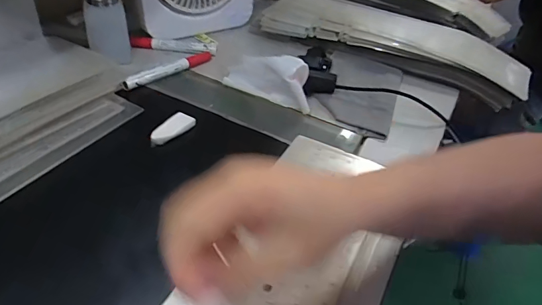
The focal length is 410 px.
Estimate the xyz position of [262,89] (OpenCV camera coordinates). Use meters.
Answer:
(-0.012, -0.088, 0.563)

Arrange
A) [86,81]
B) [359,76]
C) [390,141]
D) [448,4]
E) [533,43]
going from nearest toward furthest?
[86,81] < [390,141] < [359,76] < [448,4] < [533,43]

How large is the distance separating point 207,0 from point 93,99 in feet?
0.930

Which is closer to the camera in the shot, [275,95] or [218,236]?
[218,236]

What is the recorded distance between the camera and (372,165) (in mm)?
447

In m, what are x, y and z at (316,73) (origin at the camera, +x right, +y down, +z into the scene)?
(0.061, -0.107, 0.548)

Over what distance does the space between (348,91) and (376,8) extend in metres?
0.302

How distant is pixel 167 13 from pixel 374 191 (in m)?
0.515

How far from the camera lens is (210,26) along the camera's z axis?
0.689m

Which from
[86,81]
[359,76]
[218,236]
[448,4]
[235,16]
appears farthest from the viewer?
[448,4]

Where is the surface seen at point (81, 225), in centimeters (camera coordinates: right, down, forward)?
(-17.7, 6.8, 38.0)

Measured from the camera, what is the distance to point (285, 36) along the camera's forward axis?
26.45 inches

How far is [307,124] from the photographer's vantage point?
0.522 meters

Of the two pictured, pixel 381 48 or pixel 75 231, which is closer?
pixel 75 231

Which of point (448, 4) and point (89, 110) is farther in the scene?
point (448, 4)

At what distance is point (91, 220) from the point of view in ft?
1.260

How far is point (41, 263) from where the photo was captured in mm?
360

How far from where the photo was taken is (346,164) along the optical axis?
0.448 m

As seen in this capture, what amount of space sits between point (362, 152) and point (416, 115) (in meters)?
0.099

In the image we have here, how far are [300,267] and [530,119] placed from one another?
126.2cm

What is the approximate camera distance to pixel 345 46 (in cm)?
64.9

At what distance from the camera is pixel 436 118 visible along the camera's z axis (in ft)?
1.796

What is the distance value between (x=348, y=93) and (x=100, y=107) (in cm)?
32.1
